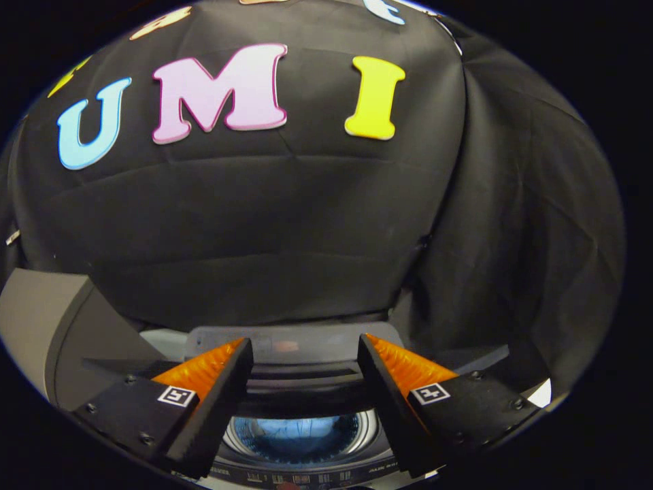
(1) Compute the depth of the point at <447, 312> in camera coordinates. Answer in centimeters. Format: JSON
Solution: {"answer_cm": 61.1}
(2) Guess how far the point at <320, 135> is from the lens. Answer in centimeters. Format: JSON
Solution: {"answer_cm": 43.1}
(3) nearer the camera? the point at <128, 269> or the point at <151, 198>
Format: JSON
Solution: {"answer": "point at <151, 198>"}
(4) Between the point at <448, 143> and the point at <222, 290>, what's closest to the camera? Format: JSON
Solution: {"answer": "point at <448, 143>"}
(5) Need depth of the point at <176, 204> from the camera. Answer in centimeters. Format: JSON
Solution: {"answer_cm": 43.8}
(6) In the actual world, the point at <448, 143> is how far from the point at <320, 135>, in centimeters? Format: JSON
Solution: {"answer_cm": 36.8}
(7) Measure the straight-line distance from the point at <447, 312> to the point at <128, 269>. Answer in centimeters. Format: JSON
Solution: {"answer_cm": 105.9}
(8) Kindly provide the distance between the point at <151, 198> and the point at <222, 290>. Answer in centimeters. Format: JSON
Solution: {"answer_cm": 37.9}
